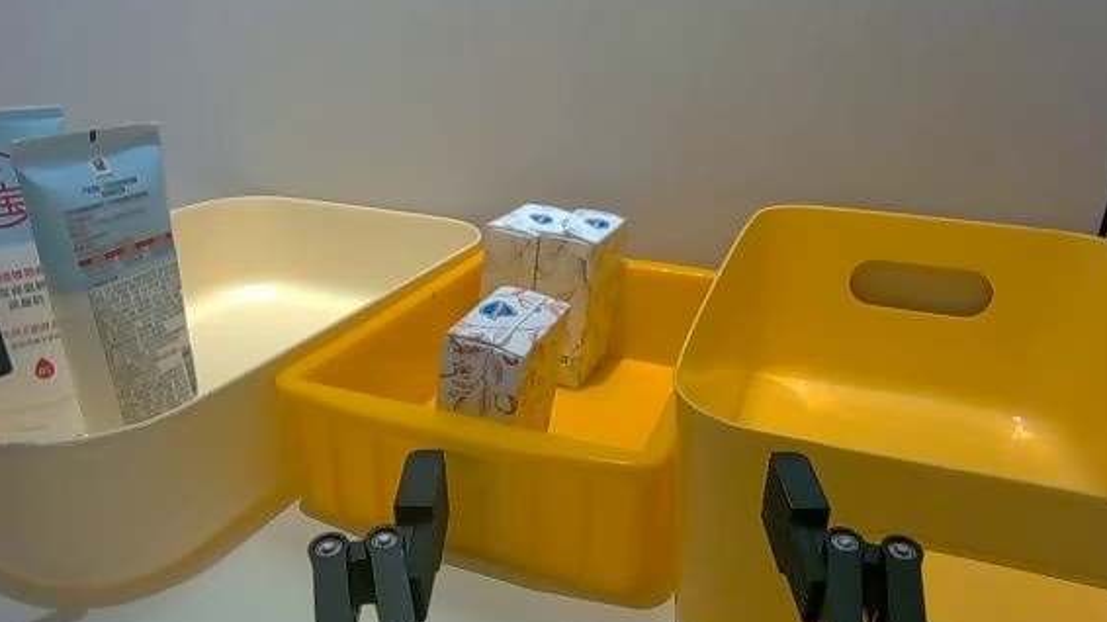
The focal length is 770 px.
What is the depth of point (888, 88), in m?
0.440
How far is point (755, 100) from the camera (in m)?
0.469
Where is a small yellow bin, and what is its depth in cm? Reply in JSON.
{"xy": [564, 509], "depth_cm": 30.6}
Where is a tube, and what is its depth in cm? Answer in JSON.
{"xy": [94, 186], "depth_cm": 32.5}
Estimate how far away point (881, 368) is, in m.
0.481
